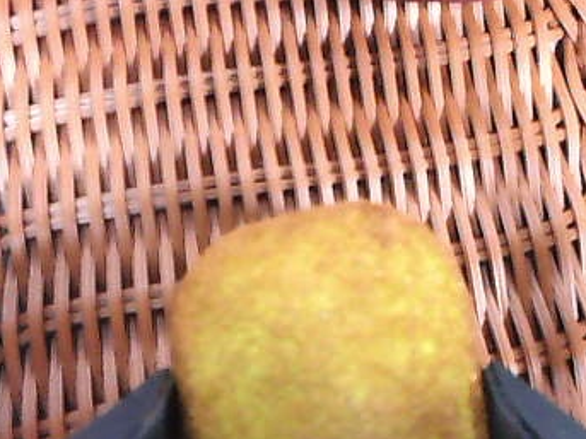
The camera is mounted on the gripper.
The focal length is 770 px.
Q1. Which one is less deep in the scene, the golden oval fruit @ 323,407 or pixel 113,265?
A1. The golden oval fruit @ 323,407.

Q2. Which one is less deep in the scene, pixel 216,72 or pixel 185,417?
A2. Pixel 185,417.

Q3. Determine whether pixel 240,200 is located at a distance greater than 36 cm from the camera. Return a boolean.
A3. False

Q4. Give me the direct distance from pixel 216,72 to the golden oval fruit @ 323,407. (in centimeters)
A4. 9.0 cm.

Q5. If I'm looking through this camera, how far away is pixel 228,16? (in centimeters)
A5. 17.6 cm.

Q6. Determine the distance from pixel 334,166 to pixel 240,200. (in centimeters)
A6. 2.2 cm.

